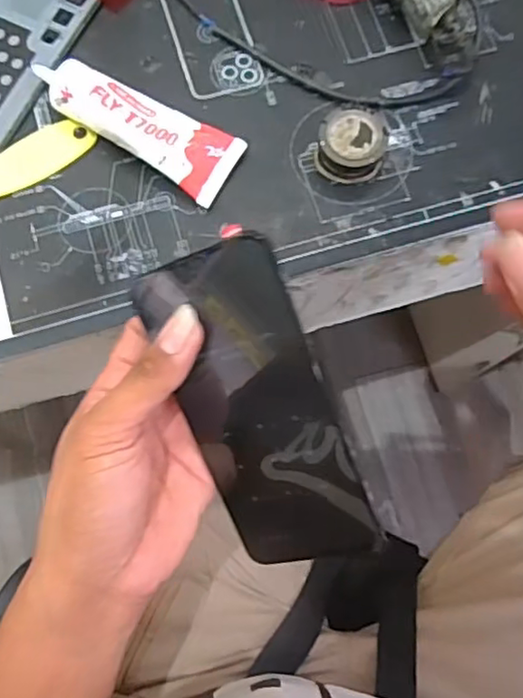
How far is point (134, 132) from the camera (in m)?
0.35
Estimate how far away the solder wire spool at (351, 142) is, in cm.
35.7
